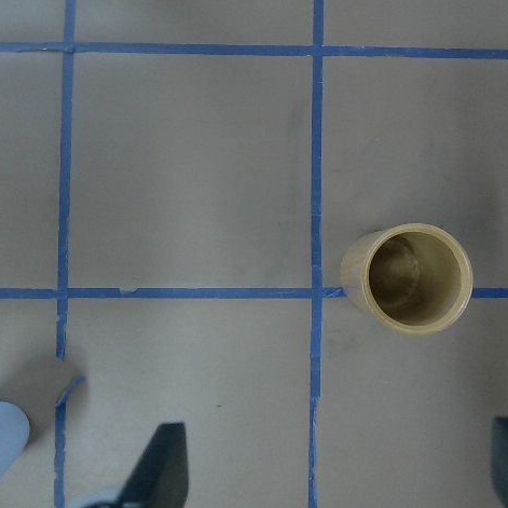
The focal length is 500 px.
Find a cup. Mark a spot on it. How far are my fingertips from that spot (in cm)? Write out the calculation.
Where the fingertips would meet: pixel (336, 433), depth ≈ 16.0 cm
Cup: pixel (406, 273), depth ≈ 48.2 cm
Forward = object depth - fingertip depth = 48.2 - 16.0 = 32.2 cm
Right of the fingertips ≈ 8.9 cm
Down from the fingertips ≈ -3.3 cm
Total distance = √(forward² + right² + down²) = √(32.2² + 8.9² + (-3.3)²) = 33.6 cm
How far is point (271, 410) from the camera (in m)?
0.49
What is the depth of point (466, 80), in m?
0.50
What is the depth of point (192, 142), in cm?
48.9
